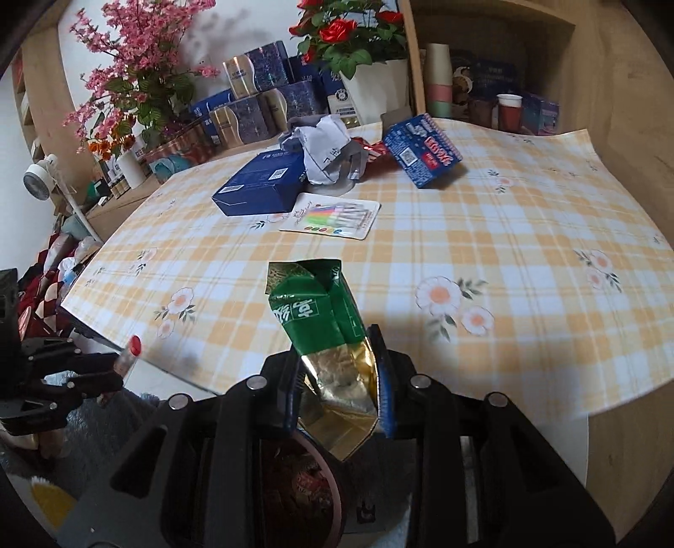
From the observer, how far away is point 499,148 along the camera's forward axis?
375 mm

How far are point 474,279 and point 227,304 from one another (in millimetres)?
230

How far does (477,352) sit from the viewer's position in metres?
0.158

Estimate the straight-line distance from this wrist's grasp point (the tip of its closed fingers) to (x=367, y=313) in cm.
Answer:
7.6

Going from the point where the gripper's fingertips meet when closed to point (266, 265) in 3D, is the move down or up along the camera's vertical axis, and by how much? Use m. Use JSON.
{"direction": "up", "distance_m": 0.042}

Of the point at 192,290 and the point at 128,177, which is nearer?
the point at 192,290

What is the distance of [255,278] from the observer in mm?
255

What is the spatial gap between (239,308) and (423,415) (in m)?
0.204

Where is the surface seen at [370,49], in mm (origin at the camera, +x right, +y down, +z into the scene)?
(68, -454, 387)

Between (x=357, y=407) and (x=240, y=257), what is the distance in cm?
23.8

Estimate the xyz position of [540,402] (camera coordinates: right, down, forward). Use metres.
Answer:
(0.137, 0.089, 0.118)

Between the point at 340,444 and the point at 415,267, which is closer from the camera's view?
the point at 340,444

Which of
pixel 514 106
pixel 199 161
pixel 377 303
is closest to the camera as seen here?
pixel 377 303

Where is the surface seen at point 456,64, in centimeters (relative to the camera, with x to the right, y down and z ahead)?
(32.8, -56.9, 49.2)

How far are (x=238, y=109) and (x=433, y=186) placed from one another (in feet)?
2.399

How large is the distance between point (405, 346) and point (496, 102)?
65.0cm

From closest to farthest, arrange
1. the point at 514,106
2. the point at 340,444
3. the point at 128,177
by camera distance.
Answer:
the point at 340,444 < the point at 514,106 < the point at 128,177

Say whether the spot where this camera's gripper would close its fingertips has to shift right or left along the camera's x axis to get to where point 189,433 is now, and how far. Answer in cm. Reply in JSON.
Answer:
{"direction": "left", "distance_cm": 4.3}

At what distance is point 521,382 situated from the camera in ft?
0.435

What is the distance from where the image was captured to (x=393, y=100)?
0.498 m

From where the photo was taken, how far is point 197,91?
0.828 meters

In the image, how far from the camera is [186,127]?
0.696 metres

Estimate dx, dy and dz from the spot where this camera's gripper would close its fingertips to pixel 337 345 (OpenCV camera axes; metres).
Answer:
(-0.001, -0.007, -0.030)

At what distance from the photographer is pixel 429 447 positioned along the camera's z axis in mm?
50

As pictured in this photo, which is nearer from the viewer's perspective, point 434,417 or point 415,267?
point 434,417

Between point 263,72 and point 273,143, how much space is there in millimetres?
258

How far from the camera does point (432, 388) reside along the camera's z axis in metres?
0.074
